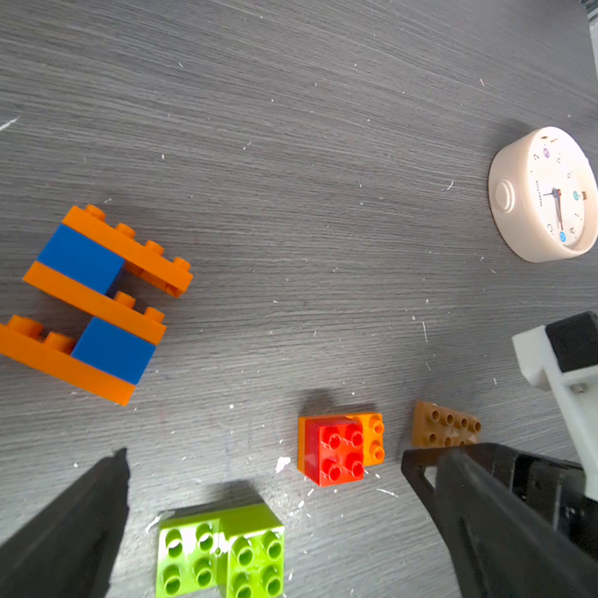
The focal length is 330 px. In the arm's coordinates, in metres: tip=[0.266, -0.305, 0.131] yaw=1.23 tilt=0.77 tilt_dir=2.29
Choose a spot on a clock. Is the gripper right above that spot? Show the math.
Clock: pixel (542, 185)
Going straight down, the gripper lands at: (190, 416)
Gap right in the image ≈ 0.336 m
Gap up in the image ≈ 0.191 m
Image right, in the arm's axes = (cos(yaw), sin(yaw)) = (cos(1.23), sin(1.23)) = (0.334, 0.942)
Image up, in the arm's axes = (-sin(yaw), cos(yaw)) = (-0.942, 0.334)
Move = gap right × image right + gap up × image up = 0.336 × (0.334, 0.942) + 0.191 × (-0.942, 0.334) = (-0.068, 0.380) m
Target = tip + move = (0.266, -0.305) + (-0.068, 0.380) = (0.198, 0.075) m
Distance to move = √((-0.068)² + 0.380²) = 0.386 m
Lined up (within 0.02 m)? 0.386 ≥ 0.02, so no
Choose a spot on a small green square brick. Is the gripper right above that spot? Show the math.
Small green square brick: pixel (190, 536)
Going straight down, the gripper lands at: (190, 416)
Gap right in the image ≈ 0.001 m
Gap up in the image ≈ -0.057 m
Image right, in the arm's axes = (cos(yaw), sin(yaw)) = (cos(1.23), sin(1.23)) = (0.334, 0.942)
Image up, in the arm's axes = (-sin(yaw), cos(yaw)) = (-0.942, 0.334)
Move = gap right × image right + gap up × image up = 0.001 × (0.334, 0.942) + (-0.057) × (-0.942, 0.334) = (0.054, -0.018) m
Target = tip + move = (0.266, -0.305) + (0.054, -0.018) = (0.320, -0.323) m
Distance to move = √(0.054² + (-0.018)²) = 0.057 m
Lined up (within 0.02 m)? 0.057 ≥ 0.02, so no
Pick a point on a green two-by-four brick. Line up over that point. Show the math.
Green two-by-four brick: pixel (224, 546)
Going straight down, the gripper lands at: (190, 416)
Gap right in the image ≈ 0.016 m
Gap up in the image ≈ -0.060 m
Image right, in the arm's axes = (cos(yaw), sin(yaw)) = (cos(1.23), sin(1.23)) = (0.334, 0.942)
Image up, in the arm's axes = (-sin(yaw), cos(yaw)) = (-0.942, 0.334)
Move = gap right × image right + gap up × image up = 0.016 × (0.334, 0.942) + (-0.060) × (-0.942, 0.334) = (0.062, -0.005) m
Target = tip + move = (0.266, -0.305) + (0.062, -0.005) = (0.328, -0.310) m
Distance to move = √(0.062² + (-0.005)²) = 0.062 m
Lined up before moving (within 0.02 m)? 0.062 ≥ 0.02, so no
